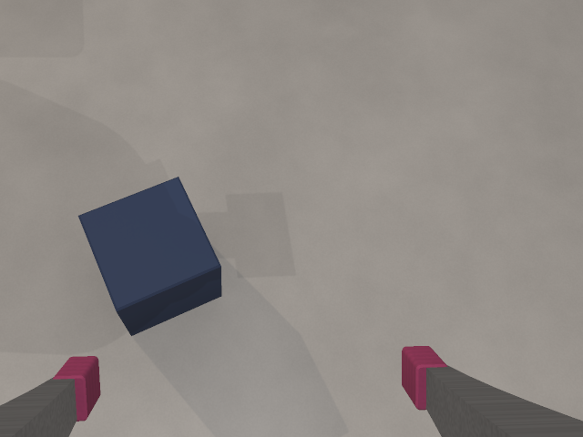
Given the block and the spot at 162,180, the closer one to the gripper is the block.
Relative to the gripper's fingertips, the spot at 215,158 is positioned 1.6 centimetres to the left, 5.1 centimetres up and 14.9 centimetres forward.
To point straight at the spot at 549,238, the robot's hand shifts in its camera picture up.
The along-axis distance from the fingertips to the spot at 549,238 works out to 13.4 centimetres.
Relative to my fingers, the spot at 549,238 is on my right.
